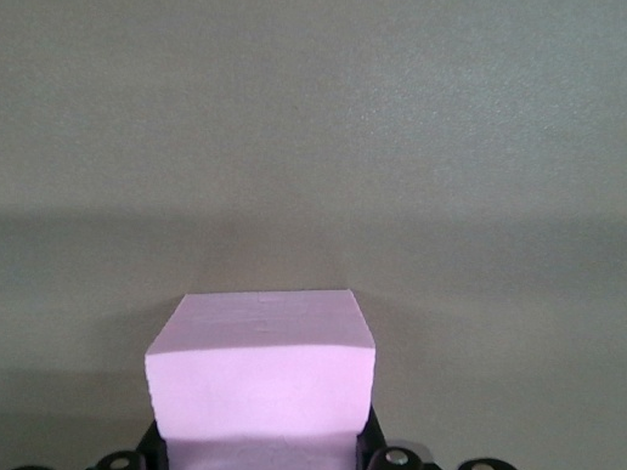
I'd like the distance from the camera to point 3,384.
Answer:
Point 3,384 has a depth from the camera of 18 cm.
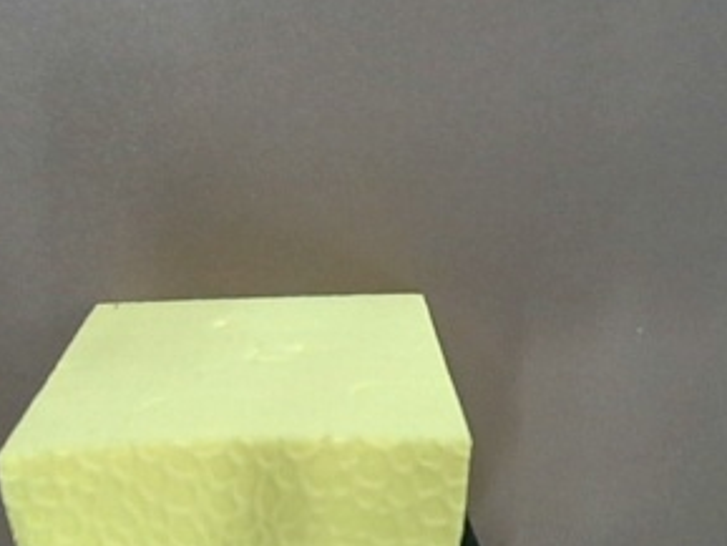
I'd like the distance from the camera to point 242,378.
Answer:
Point 242,378 has a depth from the camera of 14 cm.
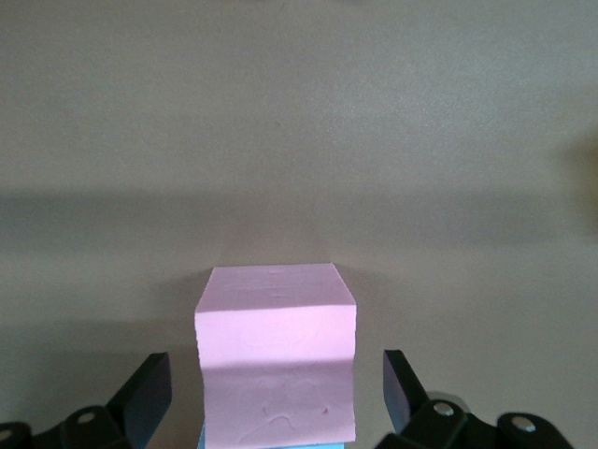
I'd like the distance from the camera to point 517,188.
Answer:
Point 517,188 has a depth from the camera of 20 cm.
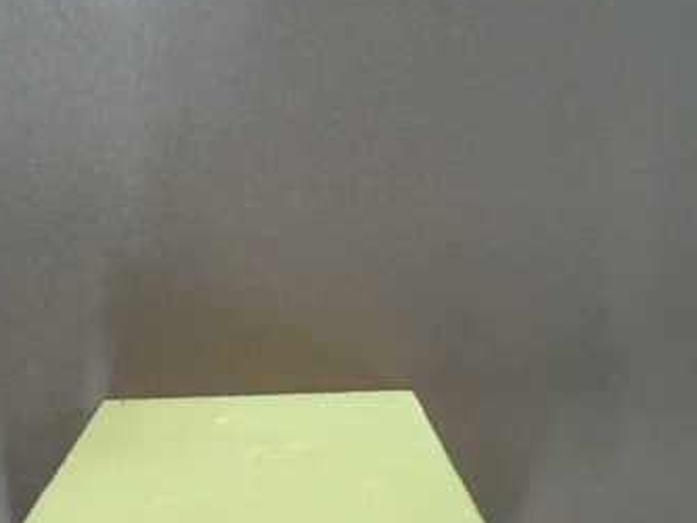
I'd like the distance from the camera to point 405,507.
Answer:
Point 405,507 has a depth from the camera of 11 cm.
